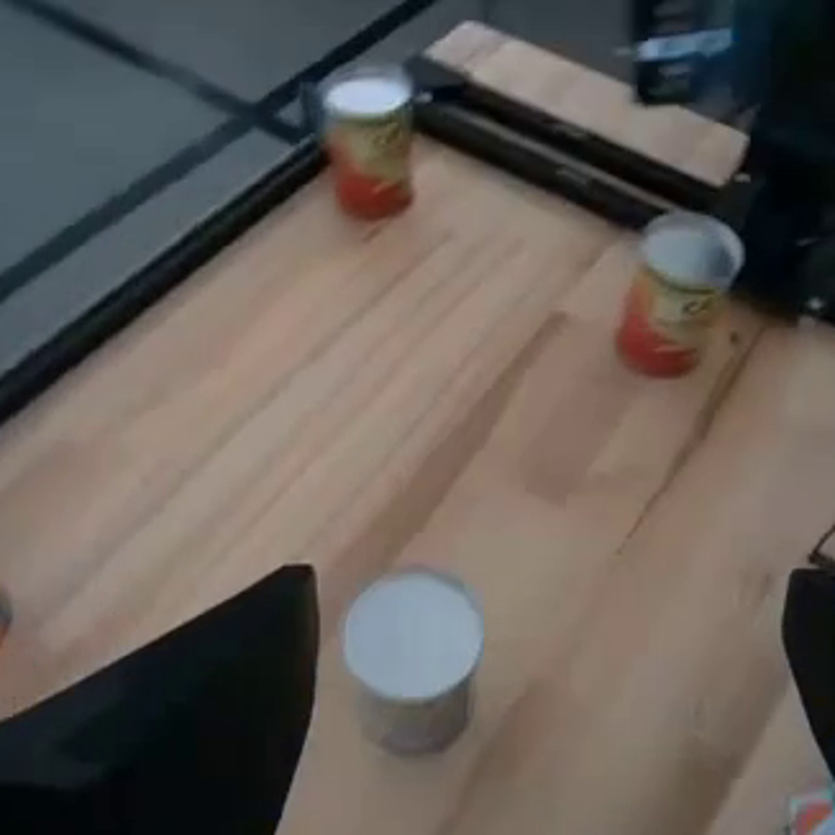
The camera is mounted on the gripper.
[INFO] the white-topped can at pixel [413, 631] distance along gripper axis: 249 millimetres
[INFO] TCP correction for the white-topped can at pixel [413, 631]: Left by 47 millimetres, then down by 153 millimetres
